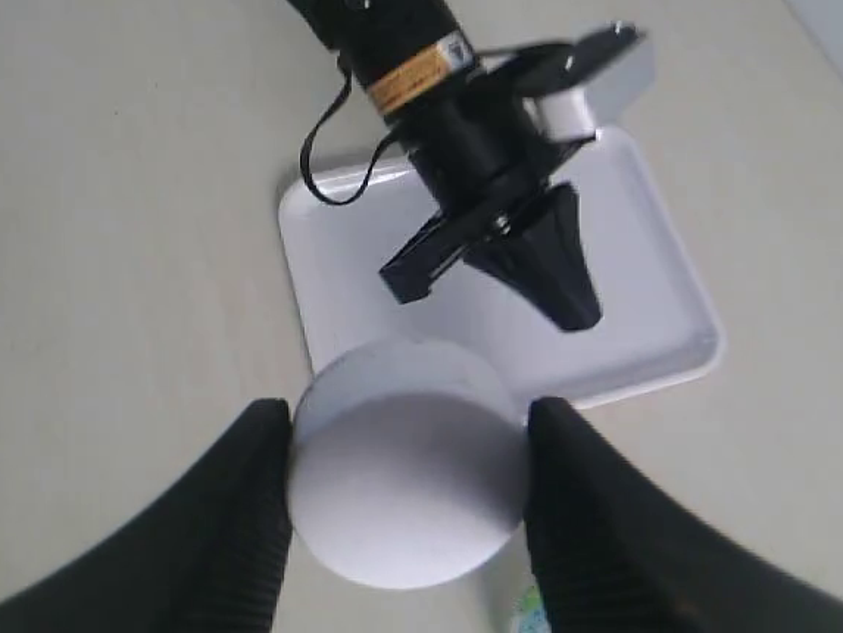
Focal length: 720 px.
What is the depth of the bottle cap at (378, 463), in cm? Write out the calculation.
Actual size ≈ 3.5 cm
Endpoints: (290, 463), (527, 463)
Size in the image = 527 − 290 = 237 px
Depth = focal length × actual size / size in the image = 720 × 3.5 / 237 = 10.6 cm
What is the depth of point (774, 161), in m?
0.54
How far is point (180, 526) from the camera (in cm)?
8.0
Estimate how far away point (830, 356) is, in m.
0.48
